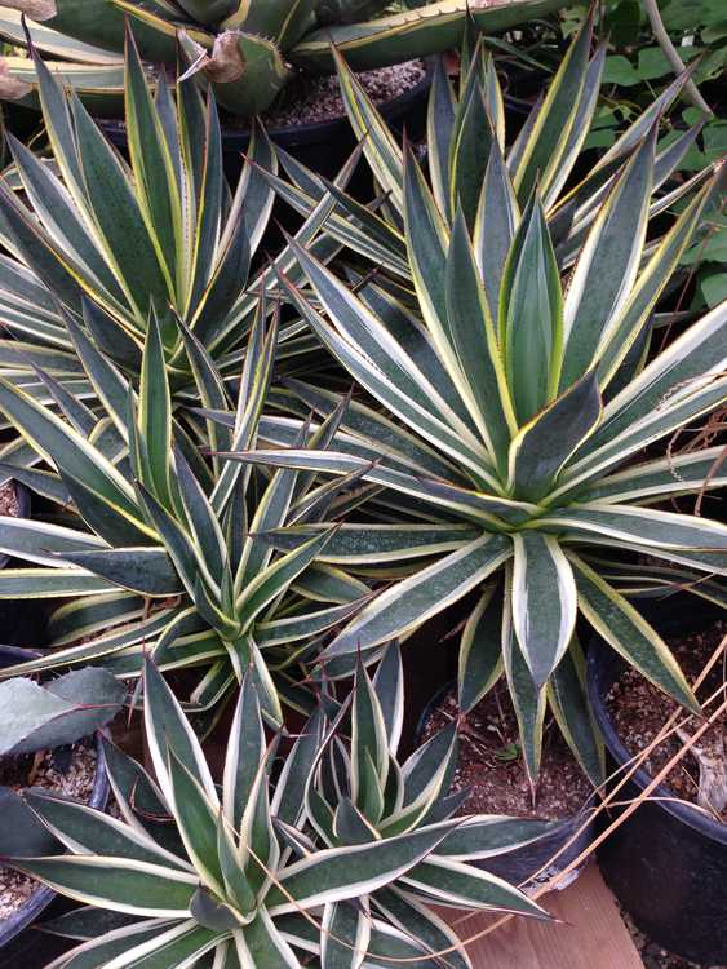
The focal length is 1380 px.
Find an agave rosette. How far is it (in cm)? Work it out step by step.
Position in the image: (484, 142)
Edge pixels: (275, 189), (701, 127)
Apparent size = √((701 − 275)² + (189 − 127)²) = 430 px
Real size ≈ 43.5 cm
Distance from the camera = focal length × real size / apparent size = 1380 × 43.5 / 430 = 139.6 cm
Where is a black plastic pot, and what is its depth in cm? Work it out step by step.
Position in the image: (315, 136)
Edge pixels: (116, 146), (424, 123)
Apparent size = √((424 − 116)² + (146 − 123)²) = 309 px
Real size ≈ 34.9 cm
Distance from the camera = focal length × real size / apparent size = 1380 × 34.9 / 309 = 155.9 cm
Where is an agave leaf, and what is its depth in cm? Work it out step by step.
Position in the image: (154, 167)
Edge pixels: (128, 27), (174, 291)
Apparent size = √((174 − 128)² + (291 − 27)²) = 268 px
Real size ≈ 26.0 cm
Distance from the camera = focal length × real size / apparent size = 1380 × 26.0 / 268 = 133.9 cm
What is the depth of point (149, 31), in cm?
141.7
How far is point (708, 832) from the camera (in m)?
1.134
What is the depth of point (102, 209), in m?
1.330
